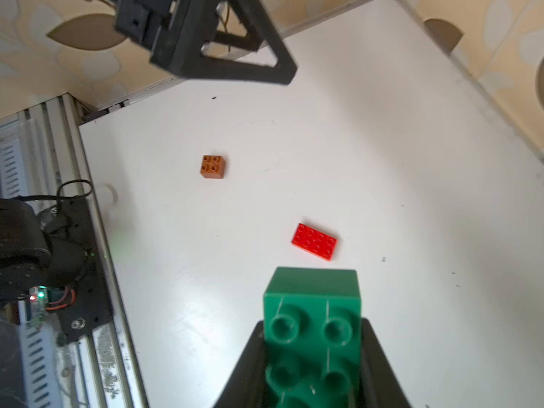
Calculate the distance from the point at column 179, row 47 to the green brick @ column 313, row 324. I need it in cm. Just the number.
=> 15.4
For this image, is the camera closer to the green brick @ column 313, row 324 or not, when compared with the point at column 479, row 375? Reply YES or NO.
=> YES
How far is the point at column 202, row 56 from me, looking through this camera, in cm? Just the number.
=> 15.8
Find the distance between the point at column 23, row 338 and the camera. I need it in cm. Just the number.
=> 39.8
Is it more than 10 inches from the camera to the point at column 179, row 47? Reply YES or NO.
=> NO
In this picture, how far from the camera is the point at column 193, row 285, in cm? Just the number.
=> 39.1
